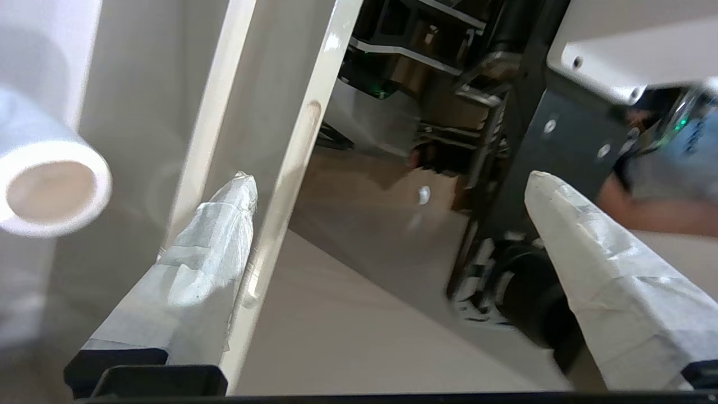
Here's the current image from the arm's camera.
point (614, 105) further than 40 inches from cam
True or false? false
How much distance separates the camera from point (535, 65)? 37.7 centimetres
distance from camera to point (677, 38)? 28.8 centimetres
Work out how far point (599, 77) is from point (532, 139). 9.1 centimetres
